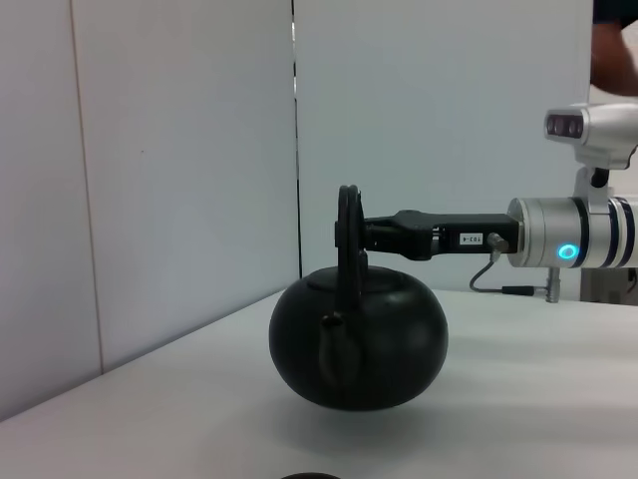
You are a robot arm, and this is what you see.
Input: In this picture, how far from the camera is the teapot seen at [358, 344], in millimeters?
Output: around 394 millimeters
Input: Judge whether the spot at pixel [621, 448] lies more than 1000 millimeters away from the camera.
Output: no
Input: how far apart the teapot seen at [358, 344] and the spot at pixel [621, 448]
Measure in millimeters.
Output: around 200 millimeters
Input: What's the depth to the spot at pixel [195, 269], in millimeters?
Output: around 740 millimeters
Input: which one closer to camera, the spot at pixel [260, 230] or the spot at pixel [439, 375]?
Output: the spot at pixel [439, 375]
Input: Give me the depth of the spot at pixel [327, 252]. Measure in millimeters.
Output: around 976 millimeters
